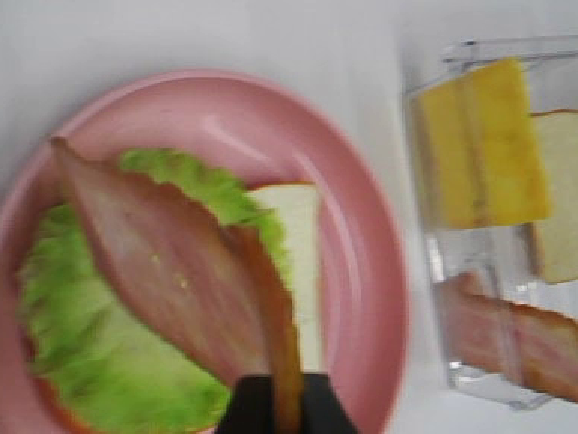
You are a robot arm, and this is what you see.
Query: Depth to pixel (121,360), please.
A) 159mm B) 283mm
Result: B)
Query: What distance separates pixel (261,184) from the camera?
A) 101mm B) 354mm C) 233mm D) 154mm
Result: B)
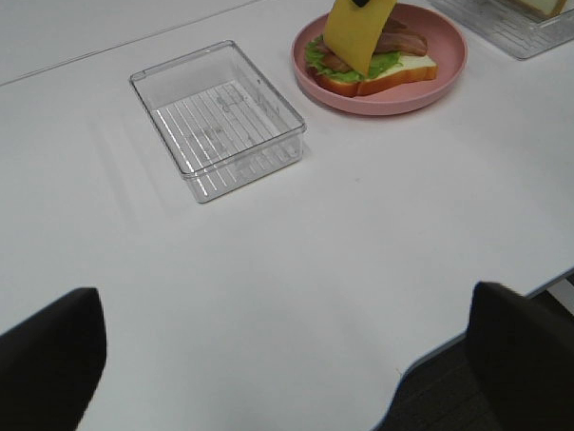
Query: Depth to pixel (83,223), please.
A) 1390mm B) 967mm C) 672mm D) 467mm
Result: D)
Query: What distance separates pixel (171,253) from the camera?
A) 918mm B) 437mm C) 1929mm D) 4054mm
Result: B)
